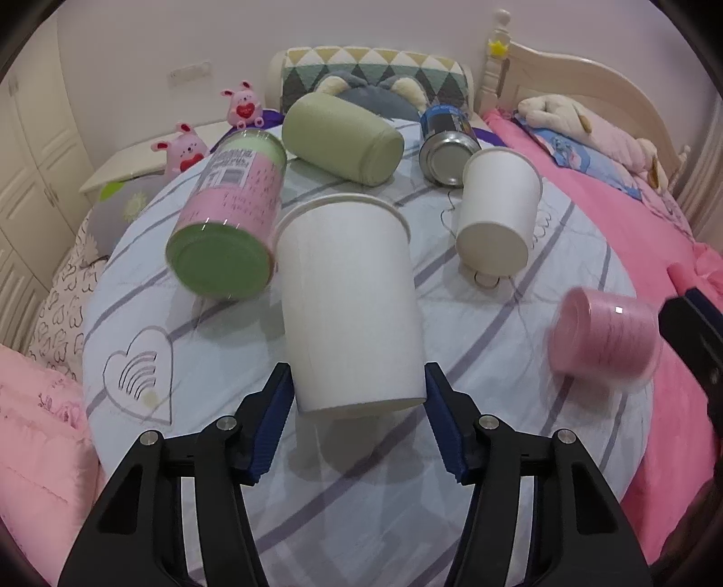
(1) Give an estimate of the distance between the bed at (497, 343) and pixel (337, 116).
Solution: roughly 8.6 inches
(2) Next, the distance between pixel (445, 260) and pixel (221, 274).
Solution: I'd say 5.8 inches.
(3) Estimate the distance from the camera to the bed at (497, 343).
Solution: That's 6.0 inches.
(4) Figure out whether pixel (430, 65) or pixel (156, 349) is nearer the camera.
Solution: It looks like pixel (156, 349) is nearer.
